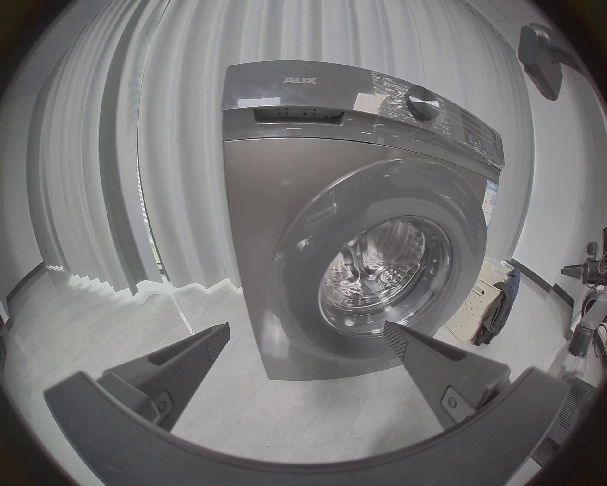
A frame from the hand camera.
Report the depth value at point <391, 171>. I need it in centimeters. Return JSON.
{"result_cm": 19.4}
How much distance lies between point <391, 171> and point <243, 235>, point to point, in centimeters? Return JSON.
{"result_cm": 23.9}
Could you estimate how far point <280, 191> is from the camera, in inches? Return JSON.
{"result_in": 9.0}
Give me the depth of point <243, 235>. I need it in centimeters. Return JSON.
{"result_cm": 25.6}
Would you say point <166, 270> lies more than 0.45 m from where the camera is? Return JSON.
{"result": true}
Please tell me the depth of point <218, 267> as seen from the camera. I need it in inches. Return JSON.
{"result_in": 36.3}
